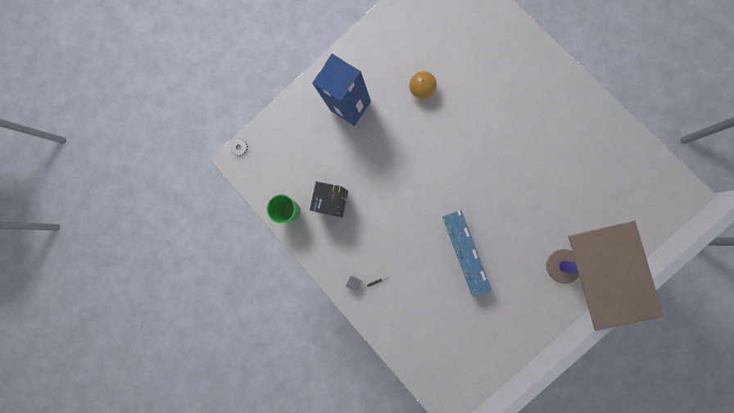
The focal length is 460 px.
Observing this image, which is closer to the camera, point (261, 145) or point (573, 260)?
point (573, 260)

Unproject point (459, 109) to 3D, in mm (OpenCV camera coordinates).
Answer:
(219, -231, 1094)

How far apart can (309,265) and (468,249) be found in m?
0.376

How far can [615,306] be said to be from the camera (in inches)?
30.04

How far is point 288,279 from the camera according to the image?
186.1 centimetres

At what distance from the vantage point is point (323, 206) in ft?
3.323

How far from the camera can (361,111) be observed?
43.01 inches

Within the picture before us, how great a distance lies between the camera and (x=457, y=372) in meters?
1.050

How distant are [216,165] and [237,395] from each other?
112.1cm

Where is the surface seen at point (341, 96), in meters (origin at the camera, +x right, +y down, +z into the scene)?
(-0.052, -0.220, 0.918)

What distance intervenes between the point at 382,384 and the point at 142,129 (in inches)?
57.54

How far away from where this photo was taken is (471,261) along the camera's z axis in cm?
102.4

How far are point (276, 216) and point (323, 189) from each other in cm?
14.0

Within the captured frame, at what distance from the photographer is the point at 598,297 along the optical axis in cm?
76.7

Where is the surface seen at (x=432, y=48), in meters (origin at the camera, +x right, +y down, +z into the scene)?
(0.159, -0.381, 1.111)

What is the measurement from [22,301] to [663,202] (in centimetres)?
238.5

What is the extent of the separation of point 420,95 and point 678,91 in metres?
1.278

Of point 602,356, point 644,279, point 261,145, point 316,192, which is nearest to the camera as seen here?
point 644,279

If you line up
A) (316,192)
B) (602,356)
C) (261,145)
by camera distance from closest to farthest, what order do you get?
(316,192) → (261,145) → (602,356)

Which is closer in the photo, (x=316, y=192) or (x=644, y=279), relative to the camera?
(x=644, y=279)

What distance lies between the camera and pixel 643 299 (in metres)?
0.759

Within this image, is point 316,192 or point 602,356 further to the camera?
point 602,356

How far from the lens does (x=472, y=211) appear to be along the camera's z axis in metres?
1.073
